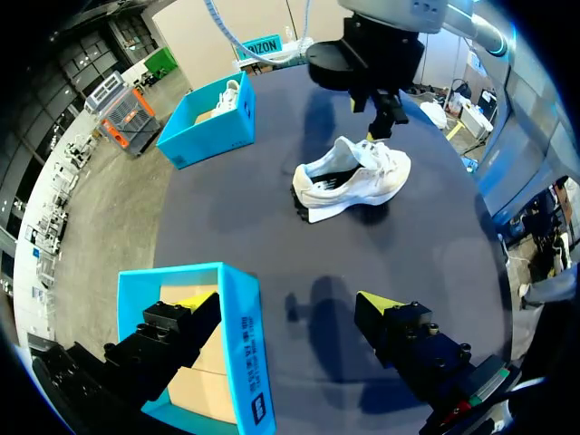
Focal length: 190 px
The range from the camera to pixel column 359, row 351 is 11.0 in.
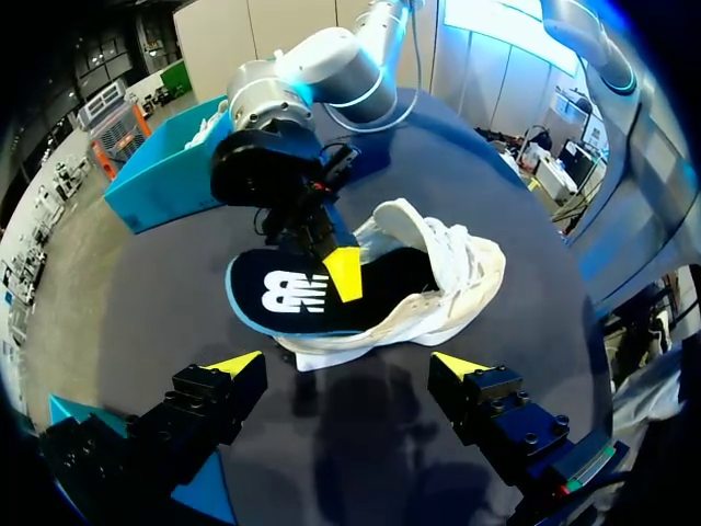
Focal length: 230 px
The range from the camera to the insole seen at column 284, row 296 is 5.5 in.
